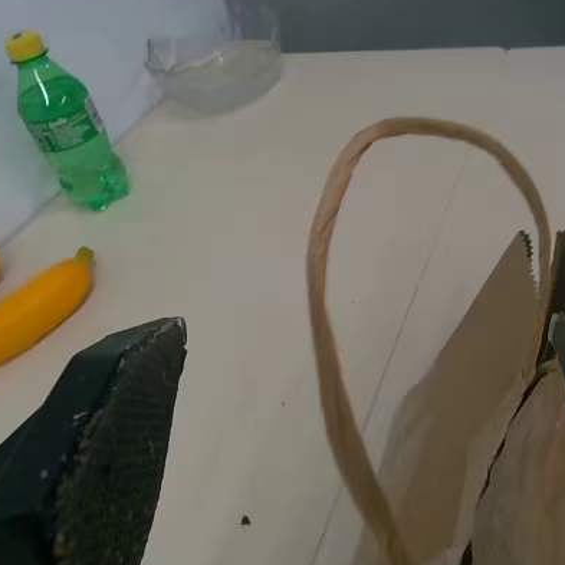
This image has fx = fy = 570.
Input: How far should the jaws open to grab the bottle near (56, 107)? Reply in plain English.
Output: It measures about 58 mm.
Input: How long is the bottle near (56, 107)? Reply in plain English.
Output: Around 165 mm long.
